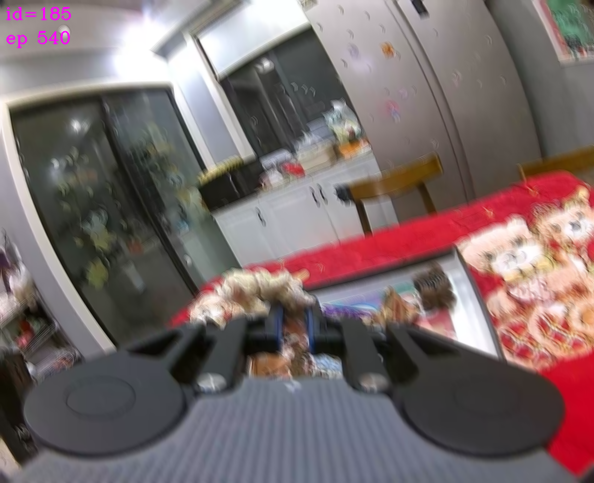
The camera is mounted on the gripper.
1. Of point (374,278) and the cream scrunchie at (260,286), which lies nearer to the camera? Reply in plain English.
That would be the cream scrunchie at (260,286).
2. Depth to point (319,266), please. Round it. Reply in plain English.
56 centimeters.
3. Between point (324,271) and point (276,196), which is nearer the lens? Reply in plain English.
Point (324,271) is nearer the lens.
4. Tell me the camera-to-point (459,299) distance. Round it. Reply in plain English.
28 centimeters.
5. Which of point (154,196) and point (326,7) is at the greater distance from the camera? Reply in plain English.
I think point (154,196).
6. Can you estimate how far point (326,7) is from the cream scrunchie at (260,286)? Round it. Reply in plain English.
It's about 147 centimeters.
